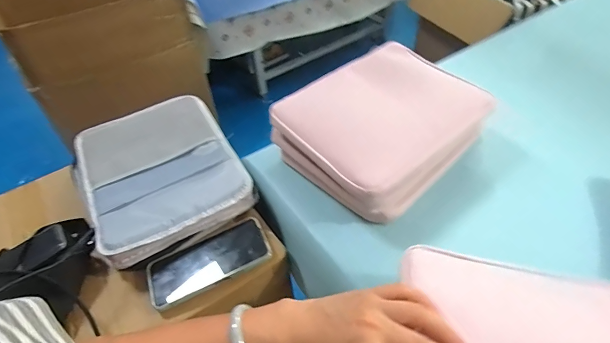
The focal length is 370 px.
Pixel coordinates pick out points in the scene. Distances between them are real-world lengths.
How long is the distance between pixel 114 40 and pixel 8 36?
0.275 m

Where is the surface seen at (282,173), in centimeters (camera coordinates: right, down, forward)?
(-3.7, 0.3, 59.4)

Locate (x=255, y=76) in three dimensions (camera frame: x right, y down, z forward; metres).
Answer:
(-0.249, -0.477, 1.855)

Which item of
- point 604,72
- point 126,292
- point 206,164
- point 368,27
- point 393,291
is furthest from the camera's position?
point 368,27

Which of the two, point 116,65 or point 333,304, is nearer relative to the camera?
point 333,304

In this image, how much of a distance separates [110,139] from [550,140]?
0.882 meters

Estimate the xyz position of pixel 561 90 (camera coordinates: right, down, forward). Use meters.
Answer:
(0.543, -0.172, 0.781)

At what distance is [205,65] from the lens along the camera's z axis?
161.3cm

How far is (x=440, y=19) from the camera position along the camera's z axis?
1985 mm

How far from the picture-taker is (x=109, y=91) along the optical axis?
1367 millimetres

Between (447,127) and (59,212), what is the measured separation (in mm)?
659

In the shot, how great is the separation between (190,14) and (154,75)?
26.7 cm

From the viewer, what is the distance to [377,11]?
6.471 ft

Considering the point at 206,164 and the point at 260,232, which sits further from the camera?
the point at 206,164

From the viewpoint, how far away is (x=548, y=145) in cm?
79.7

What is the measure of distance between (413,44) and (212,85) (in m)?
1.149

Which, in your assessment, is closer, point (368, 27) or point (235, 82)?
point (235, 82)

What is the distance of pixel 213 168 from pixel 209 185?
0.031 m

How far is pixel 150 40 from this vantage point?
4.245 ft

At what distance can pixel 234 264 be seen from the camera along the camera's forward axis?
19.05 inches

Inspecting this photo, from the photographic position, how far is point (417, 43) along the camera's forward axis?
210.9 cm

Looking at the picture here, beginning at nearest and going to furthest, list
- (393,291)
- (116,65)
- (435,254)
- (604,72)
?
(393,291) → (435,254) → (604,72) → (116,65)

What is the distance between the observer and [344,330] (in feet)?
1.044
